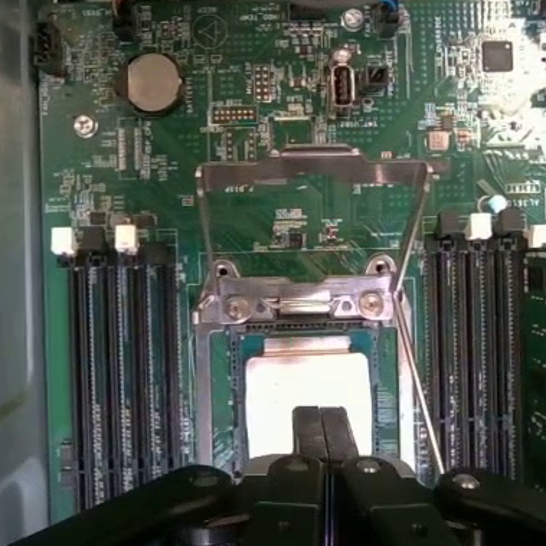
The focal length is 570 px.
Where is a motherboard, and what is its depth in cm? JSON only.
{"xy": [249, 84], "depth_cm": 20.0}
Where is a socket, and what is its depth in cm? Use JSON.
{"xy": [300, 306], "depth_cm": 19.5}
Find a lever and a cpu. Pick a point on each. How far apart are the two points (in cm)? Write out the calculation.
Lever: pixel (421, 386), depth ≈ 19.9 cm
Cpu: pixel (306, 381), depth ≈ 19.2 cm
Gap across the image ≈ 4.1 cm
Depth gap = 19.9 - 19.2 = 0.7 cm
Distance = sqrt(gap across the image^2 + depth gap^2) = sqrt(4.1^2 + 0.7^2) = 4.2 cm
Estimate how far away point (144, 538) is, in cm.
8.7
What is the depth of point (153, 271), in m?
0.20
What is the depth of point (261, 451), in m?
0.19
